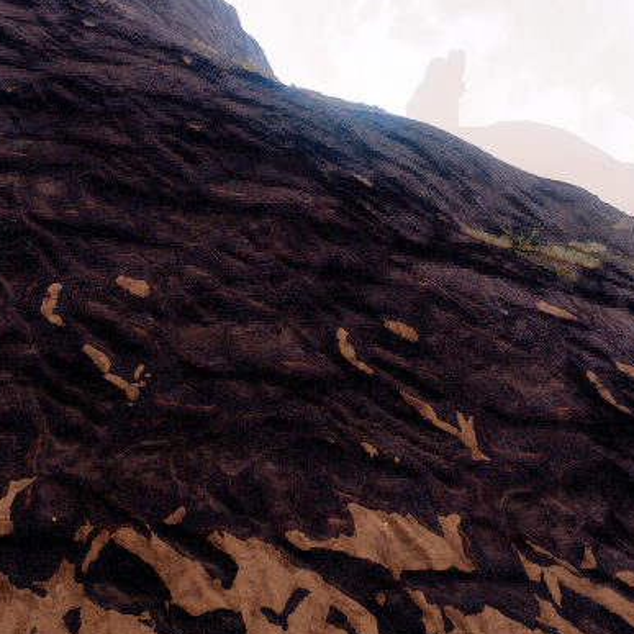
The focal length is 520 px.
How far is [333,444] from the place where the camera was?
4.52 metres

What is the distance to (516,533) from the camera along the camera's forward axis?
4328mm

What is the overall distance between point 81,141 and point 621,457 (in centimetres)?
755

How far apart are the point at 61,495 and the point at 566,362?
5.60 meters

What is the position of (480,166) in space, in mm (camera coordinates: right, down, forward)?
(4109, -3879, 13400)

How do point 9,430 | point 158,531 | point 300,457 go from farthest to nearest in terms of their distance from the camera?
point 300,457 → point 9,430 → point 158,531

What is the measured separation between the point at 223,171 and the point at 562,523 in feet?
19.3

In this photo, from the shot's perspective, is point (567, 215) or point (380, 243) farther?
point (567, 215)

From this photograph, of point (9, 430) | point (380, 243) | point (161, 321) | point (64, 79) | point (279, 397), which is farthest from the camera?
point (64, 79)

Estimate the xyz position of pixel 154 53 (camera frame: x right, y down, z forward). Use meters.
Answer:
(-3.46, -5.64, 10.28)

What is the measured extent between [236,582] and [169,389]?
1683 mm

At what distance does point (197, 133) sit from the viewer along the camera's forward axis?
8134 mm

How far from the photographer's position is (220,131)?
8.41 metres

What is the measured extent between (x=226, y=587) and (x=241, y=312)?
9.36 ft

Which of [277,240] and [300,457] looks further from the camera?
[277,240]

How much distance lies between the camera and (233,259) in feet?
20.5

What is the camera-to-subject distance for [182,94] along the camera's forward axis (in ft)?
29.7

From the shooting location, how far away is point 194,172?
735cm

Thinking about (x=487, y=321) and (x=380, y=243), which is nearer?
(x=487, y=321)

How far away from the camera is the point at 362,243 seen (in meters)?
7.29

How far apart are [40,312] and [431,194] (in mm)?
8033

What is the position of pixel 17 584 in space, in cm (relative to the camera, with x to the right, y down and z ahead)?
(-166, 145, 294)

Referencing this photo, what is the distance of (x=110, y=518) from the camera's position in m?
3.41
